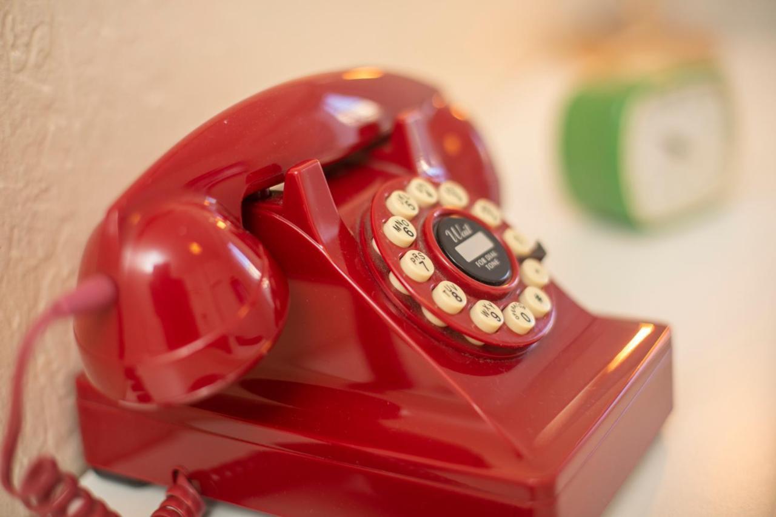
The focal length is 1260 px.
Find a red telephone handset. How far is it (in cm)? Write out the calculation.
Pixel: (212, 242)
Endpoints: (97, 385), (364, 68)
Span in the image = sqrt((364 - 97)^2 + (385 - 68)^2) = 414 px
Actual span ≈ 15.3 cm
Depth = focal length * actual span / span in the image = 1260 * 15.3 / 414 = 46.6 cm
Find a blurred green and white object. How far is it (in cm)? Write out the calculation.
Pixel: (647, 131)
Endpoints: (632, 224), (664, 35)
Span in the image = sqrt((664 - 632)^2 + (224 - 35)^2) = 192 px
Actual span ≈ 10.9 cm
Depth = focal length * actual span / span in the image = 1260 * 10.9 / 192 = 71.5 cm
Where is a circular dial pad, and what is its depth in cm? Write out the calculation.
Pixel: (458, 265)
Endpoints: (376, 196), (542, 335)
Span in the image = sqrt((542 - 376)^2 + (335 - 196)^2) = 217 px
Actual span ≈ 8.7 cm
Depth = focal length * actual span / span in the image = 1260 * 8.7 / 217 = 50.5 cm
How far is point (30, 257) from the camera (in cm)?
52.4
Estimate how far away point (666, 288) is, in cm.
65.2
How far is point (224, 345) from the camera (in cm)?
45.6
